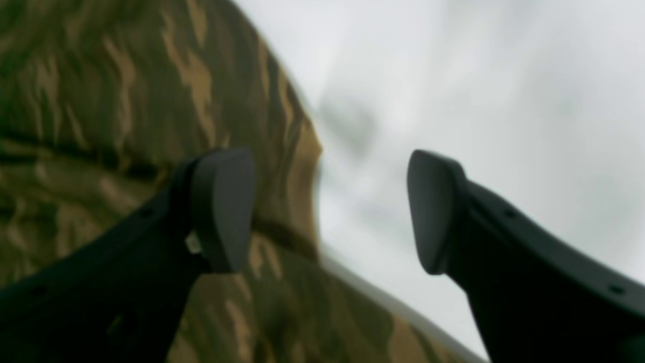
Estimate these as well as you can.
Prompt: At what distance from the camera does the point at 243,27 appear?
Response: Somewhere near 22.4 cm.

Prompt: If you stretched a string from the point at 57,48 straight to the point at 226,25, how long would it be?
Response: roughly 11.9 cm

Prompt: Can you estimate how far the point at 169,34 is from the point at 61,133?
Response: About 10.6 cm, straight-line.

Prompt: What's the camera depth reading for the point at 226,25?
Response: That's 22.3 cm.

